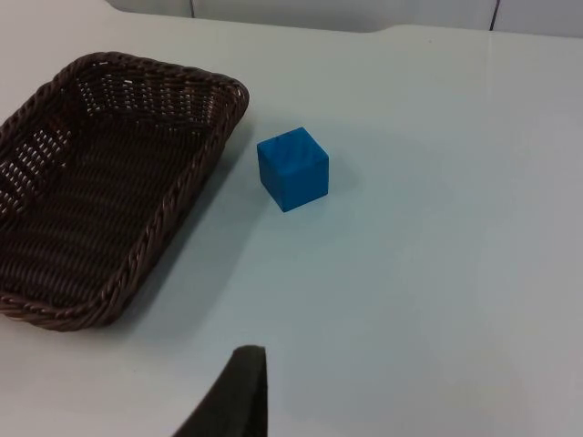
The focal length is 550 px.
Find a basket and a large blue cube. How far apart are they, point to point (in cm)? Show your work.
Basket: at (110, 154), depth: about 54.9 cm
Large blue cube: at (292, 159), depth: about 48.4 cm
Offset in the image plane: about 17.9 cm
Depth offset = 54.9 - 48.4 = 6.5 cm
Straight-line distance = sqrt(offset in the image plane^2 + depth offset^2) = sqrt(17.9^2 + 6.5^2) = 19.0 cm
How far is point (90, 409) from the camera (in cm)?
39.5
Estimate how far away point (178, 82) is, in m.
0.539
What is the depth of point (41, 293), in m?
0.437
